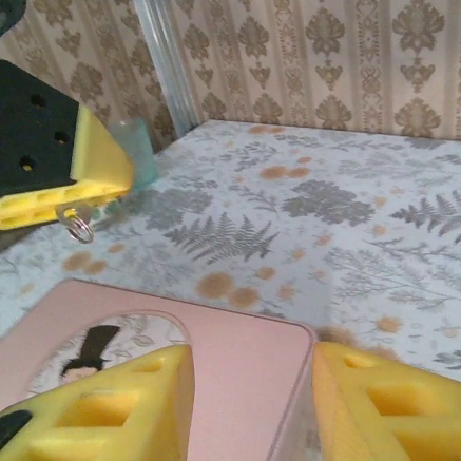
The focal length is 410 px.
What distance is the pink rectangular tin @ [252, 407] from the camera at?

22.8 centimetres

